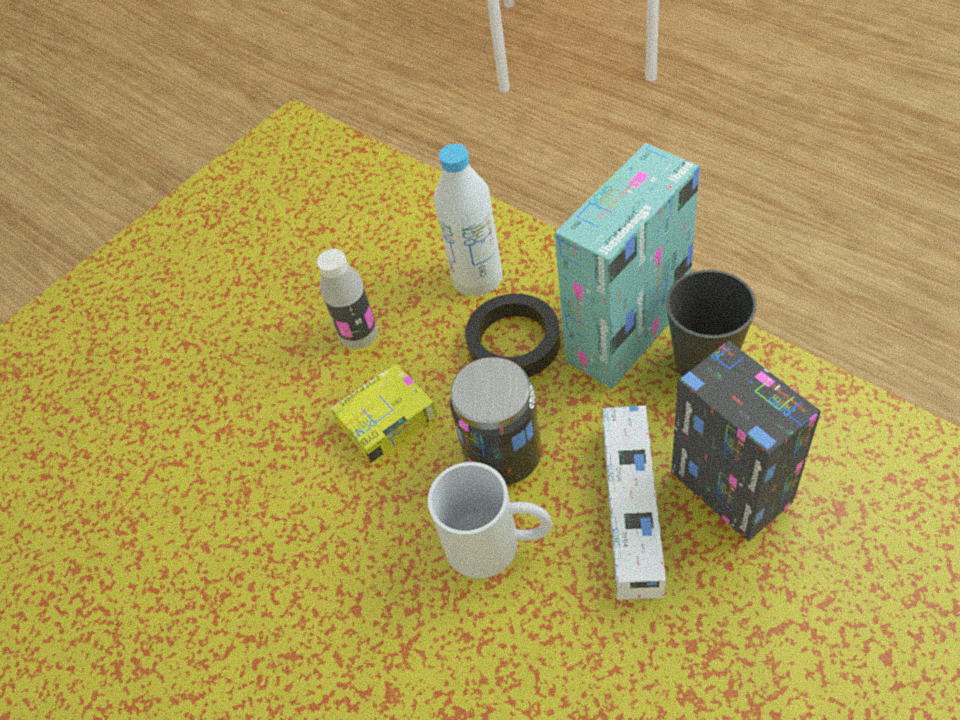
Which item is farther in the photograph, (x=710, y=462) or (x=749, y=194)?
(x=749, y=194)

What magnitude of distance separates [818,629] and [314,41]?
7.635ft

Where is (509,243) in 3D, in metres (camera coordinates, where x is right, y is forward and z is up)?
(0.036, 1.150, 0.144)

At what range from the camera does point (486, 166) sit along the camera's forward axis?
2.279 meters

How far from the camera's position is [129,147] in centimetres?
250.4

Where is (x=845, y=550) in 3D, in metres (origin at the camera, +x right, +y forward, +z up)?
(0.339, 0.864, -0.177)

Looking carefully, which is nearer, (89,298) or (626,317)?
(626,317)

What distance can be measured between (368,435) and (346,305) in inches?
5.87

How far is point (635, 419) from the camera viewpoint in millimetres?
929

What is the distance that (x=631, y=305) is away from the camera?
0.932m

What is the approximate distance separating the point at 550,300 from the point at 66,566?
0.595 m

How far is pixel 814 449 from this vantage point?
36.62 inches

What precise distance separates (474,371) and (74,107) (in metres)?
2.219

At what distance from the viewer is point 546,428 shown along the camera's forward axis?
0.985 metres

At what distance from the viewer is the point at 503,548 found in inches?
34.12

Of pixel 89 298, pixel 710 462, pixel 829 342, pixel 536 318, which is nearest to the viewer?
pixel 710 462

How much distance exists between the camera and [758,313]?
1911mm
